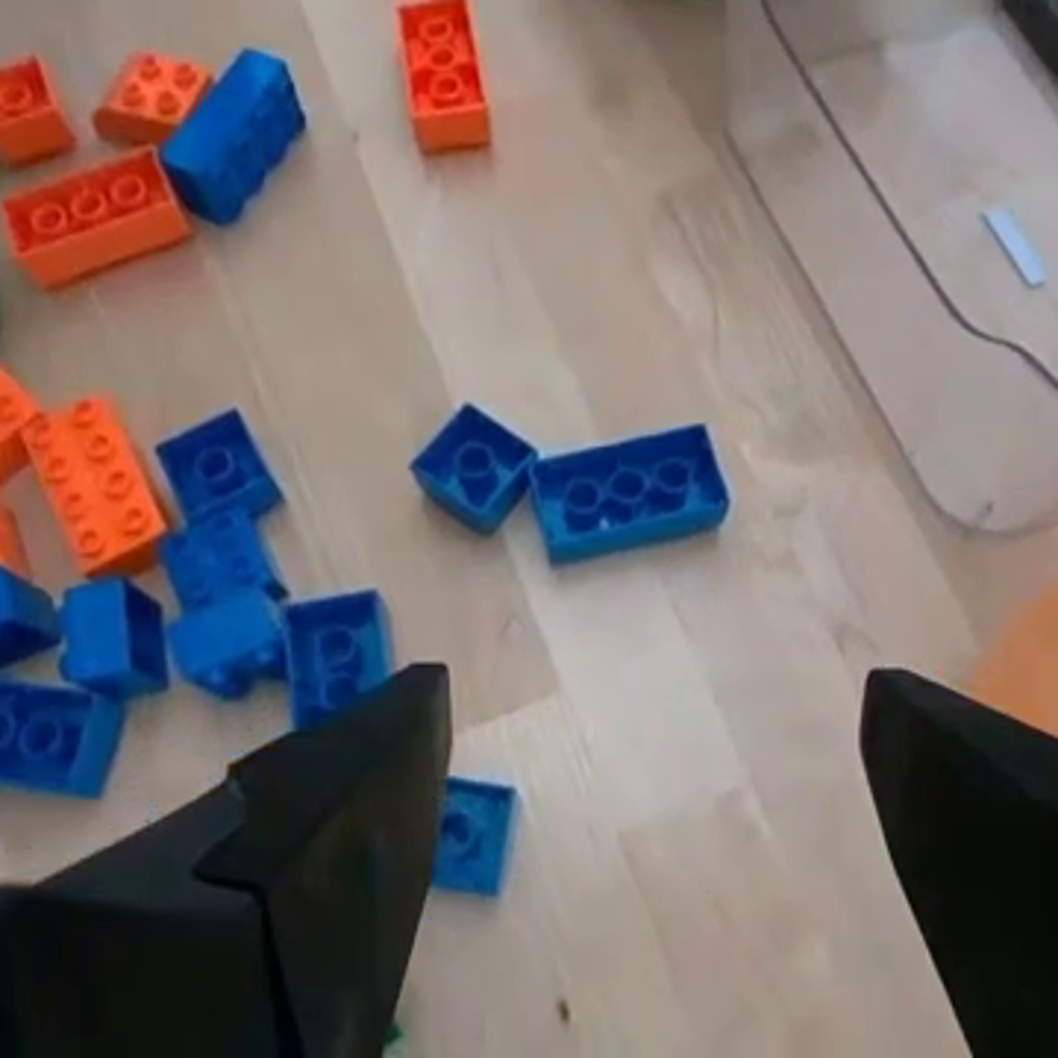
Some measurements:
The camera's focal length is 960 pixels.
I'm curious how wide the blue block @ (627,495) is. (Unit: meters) 0.037 m
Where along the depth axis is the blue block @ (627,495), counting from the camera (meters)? 0.339 m
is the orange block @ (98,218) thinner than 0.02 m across no
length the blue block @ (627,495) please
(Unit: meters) 0.065 m
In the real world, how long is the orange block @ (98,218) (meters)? 0.064 m
